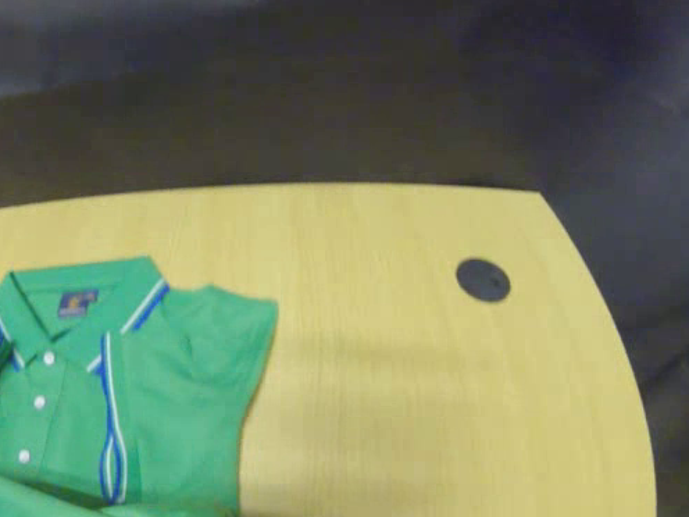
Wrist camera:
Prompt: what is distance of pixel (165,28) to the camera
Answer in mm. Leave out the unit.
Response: 295

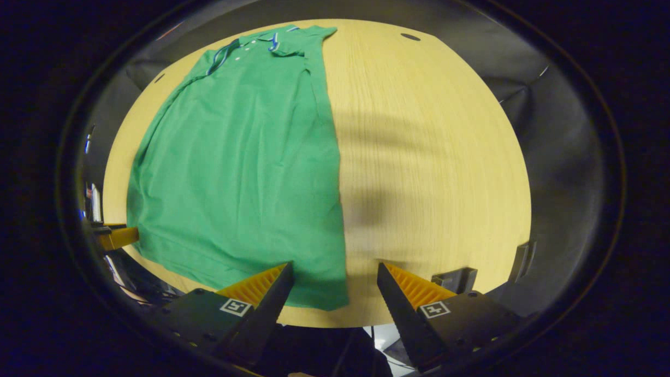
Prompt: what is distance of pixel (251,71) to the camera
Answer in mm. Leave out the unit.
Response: 184

